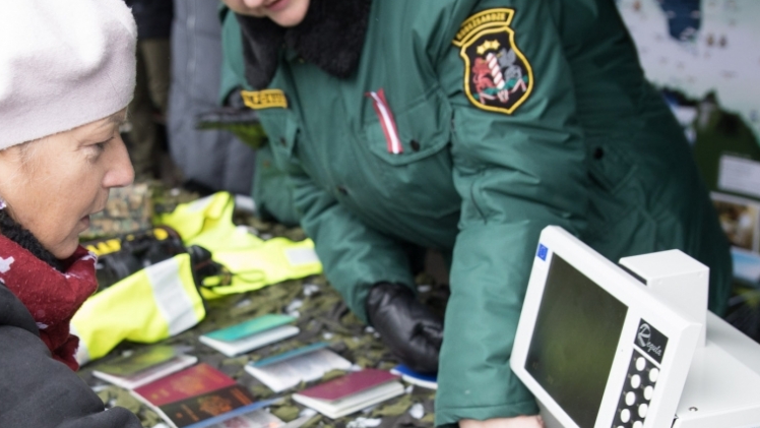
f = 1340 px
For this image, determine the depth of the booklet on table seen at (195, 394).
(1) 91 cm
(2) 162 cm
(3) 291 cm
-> 2
